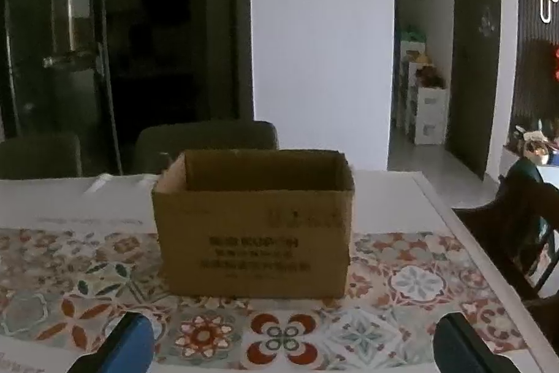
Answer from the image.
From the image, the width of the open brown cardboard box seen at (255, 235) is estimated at twenty-three centimetres.
